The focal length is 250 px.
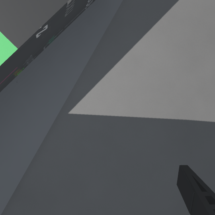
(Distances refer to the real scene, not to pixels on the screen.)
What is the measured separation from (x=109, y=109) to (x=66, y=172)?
0.056 m

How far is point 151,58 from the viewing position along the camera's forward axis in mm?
191

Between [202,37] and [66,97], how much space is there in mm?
119

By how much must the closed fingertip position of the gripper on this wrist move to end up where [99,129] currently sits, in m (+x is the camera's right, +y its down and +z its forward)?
(0.006, -0.023, 0.043)

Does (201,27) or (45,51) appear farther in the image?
(201,27)

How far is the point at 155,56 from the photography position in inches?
7.56

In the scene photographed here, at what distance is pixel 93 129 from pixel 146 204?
7.4cm

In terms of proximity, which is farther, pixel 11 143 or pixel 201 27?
pixel 201 27

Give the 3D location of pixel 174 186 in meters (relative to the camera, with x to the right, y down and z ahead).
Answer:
(0.055, 0.064, 0.201)

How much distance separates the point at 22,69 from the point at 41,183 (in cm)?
8.1

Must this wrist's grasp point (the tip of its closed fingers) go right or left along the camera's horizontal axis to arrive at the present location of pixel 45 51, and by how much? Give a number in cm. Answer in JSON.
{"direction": "left", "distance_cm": 3.1}

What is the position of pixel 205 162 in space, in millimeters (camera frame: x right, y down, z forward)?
(81, 46, 206)

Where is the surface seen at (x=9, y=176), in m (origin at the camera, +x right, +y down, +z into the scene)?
(-0.068, 0.048, 0.171)

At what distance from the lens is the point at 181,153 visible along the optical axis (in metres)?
0.201

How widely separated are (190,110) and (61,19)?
0.403 ft

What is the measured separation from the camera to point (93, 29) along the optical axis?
179 millimetres

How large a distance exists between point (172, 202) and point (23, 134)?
12.9cm

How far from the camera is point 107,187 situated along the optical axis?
189mm

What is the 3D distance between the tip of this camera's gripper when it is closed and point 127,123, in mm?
61

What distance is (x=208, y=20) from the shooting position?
0.658 feet

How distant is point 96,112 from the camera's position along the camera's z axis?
0.184 metres

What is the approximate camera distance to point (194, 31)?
0.650 ft

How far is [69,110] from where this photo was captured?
0.589 ft
